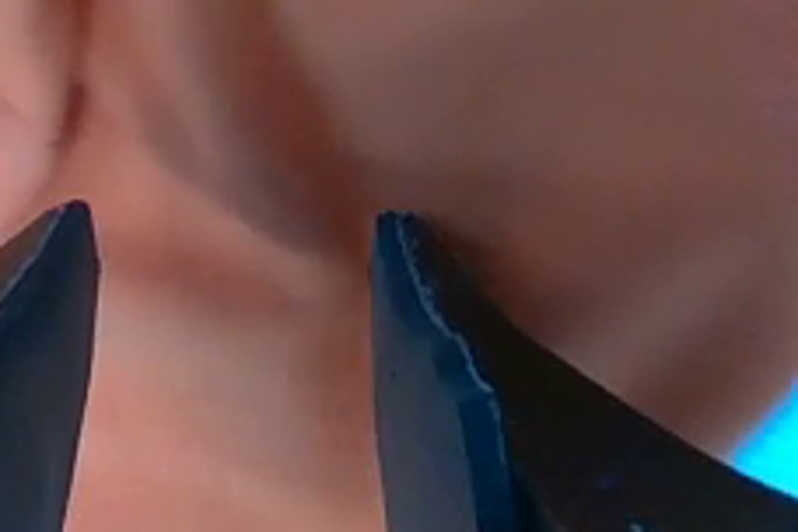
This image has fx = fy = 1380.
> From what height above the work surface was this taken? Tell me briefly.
The camera is at 4.7 inches.
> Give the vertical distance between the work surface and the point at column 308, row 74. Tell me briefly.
It's 0.0 inches up.
